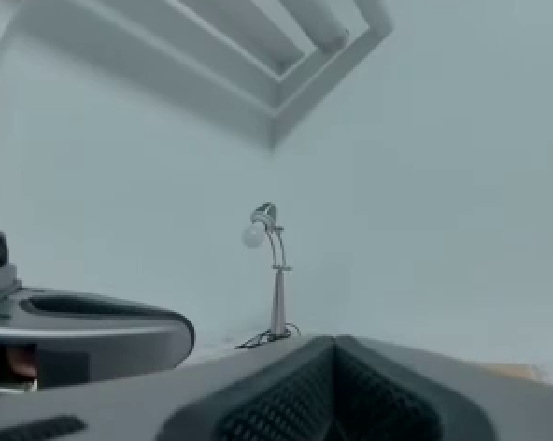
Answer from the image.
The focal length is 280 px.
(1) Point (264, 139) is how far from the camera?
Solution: 45 inches.
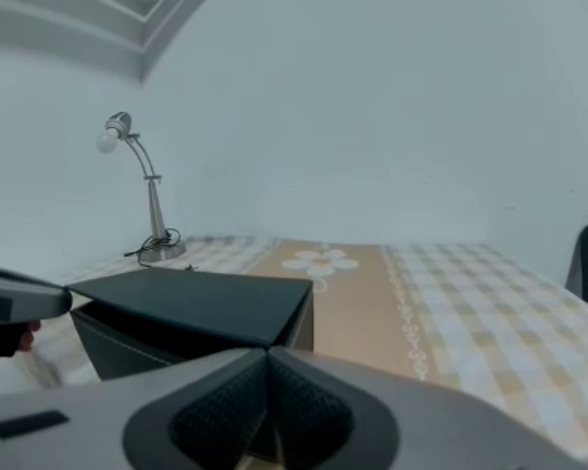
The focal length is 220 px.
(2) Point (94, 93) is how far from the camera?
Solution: 21 inches.
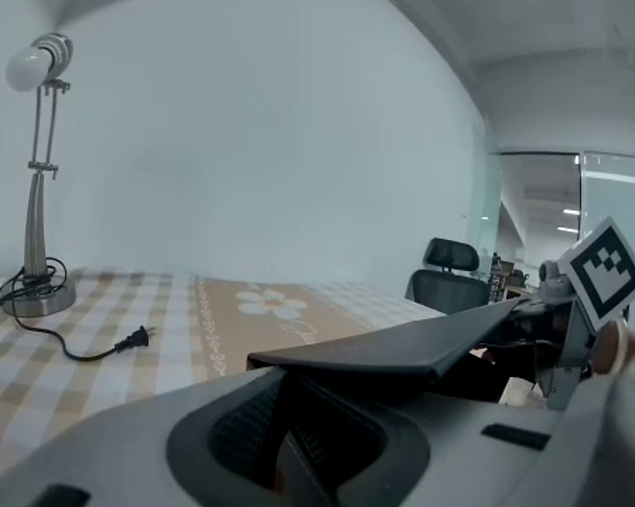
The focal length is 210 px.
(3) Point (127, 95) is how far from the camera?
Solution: 13 inches.
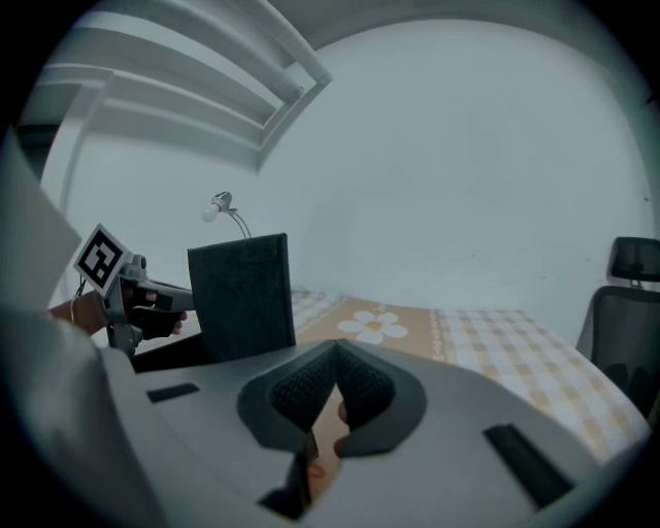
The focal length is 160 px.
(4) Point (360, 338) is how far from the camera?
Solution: 13 inches.
